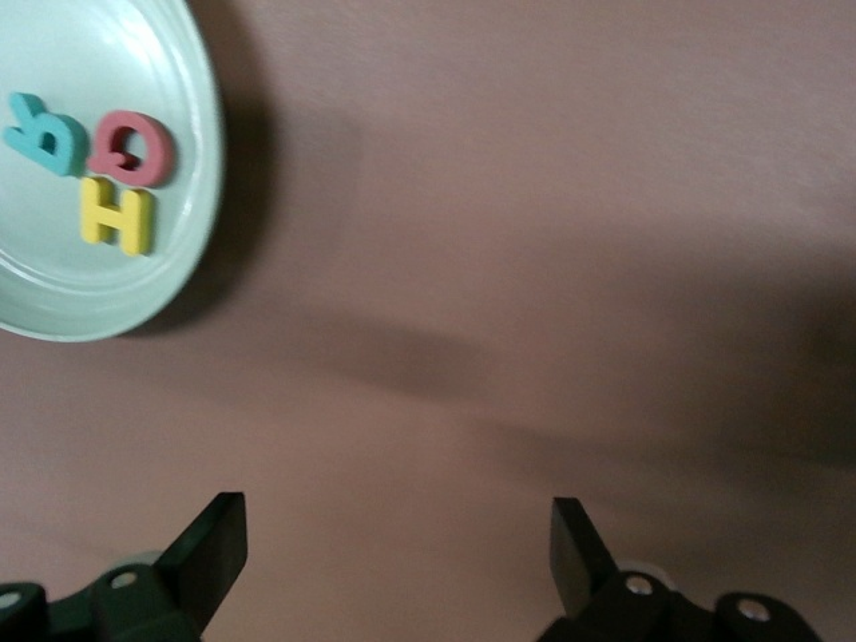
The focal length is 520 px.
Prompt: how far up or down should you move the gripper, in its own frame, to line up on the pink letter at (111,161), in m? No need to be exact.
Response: The gripper should go 0.13 m up.

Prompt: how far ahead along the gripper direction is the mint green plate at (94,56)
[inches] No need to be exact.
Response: It's 3 in.

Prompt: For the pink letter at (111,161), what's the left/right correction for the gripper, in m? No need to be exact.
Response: About 0.13 m left, I think.

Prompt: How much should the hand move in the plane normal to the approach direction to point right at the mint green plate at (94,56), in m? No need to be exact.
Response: Shift 0.14 m left and 0.17 m up.

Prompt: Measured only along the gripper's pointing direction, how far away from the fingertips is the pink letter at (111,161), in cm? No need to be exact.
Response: Estimated 8 cm.

